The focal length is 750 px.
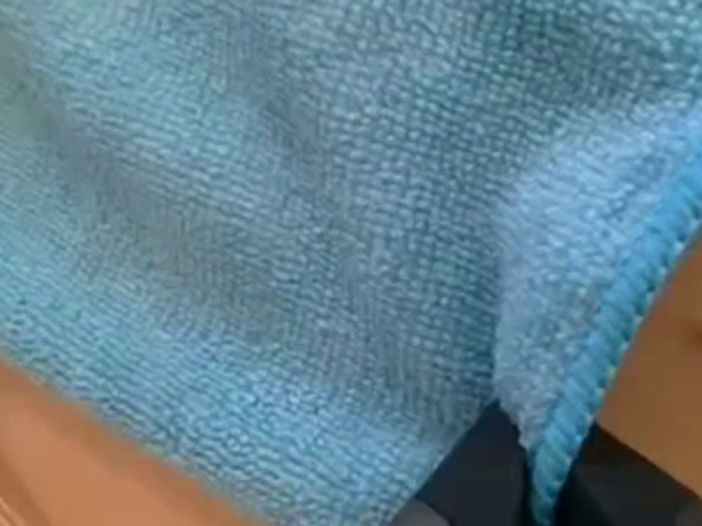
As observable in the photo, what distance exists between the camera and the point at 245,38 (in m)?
0.123

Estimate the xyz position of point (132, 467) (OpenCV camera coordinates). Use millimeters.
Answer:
(-40, 38, 144)

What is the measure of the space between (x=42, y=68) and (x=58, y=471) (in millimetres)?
76

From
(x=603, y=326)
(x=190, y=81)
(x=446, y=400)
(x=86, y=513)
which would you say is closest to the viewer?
(x=603, y=326)

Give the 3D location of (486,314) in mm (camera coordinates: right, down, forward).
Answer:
(20, 7, 105)

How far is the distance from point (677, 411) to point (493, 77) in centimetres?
5.2

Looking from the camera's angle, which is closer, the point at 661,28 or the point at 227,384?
the point at 661,28

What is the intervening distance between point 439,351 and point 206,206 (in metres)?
0.046

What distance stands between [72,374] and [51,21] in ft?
0.205

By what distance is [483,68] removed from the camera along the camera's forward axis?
4.06 inches

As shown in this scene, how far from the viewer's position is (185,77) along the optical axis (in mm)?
130

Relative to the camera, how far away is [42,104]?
0.145 m

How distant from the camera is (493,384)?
4.11 inches

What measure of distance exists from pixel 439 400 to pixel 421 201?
0.029 m

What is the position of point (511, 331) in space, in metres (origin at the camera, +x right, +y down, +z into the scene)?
(0.022, 0.009, 0.098)

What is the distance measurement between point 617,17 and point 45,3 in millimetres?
101

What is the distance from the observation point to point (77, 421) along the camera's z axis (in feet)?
0.491

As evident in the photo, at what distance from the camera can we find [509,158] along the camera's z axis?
103mm

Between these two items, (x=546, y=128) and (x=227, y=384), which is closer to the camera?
(x=546, y=128)

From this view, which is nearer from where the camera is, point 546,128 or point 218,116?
point 546,128

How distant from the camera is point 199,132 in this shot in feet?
0.420

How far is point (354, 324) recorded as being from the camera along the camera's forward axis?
11.7 centimetres

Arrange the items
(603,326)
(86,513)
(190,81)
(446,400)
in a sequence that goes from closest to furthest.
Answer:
(603,326), (446,400), (190,81), (86,513)
